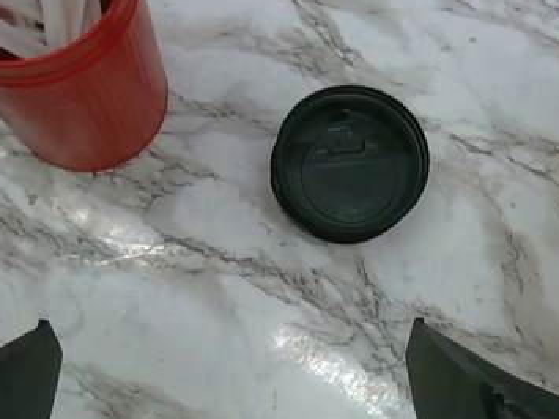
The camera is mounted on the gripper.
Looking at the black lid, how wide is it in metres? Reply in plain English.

Edge to edge, the black lid spans 0.096 m.

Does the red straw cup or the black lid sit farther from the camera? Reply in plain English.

Of the red straw cup and the black lid, the more remote from the camera is the black lid.

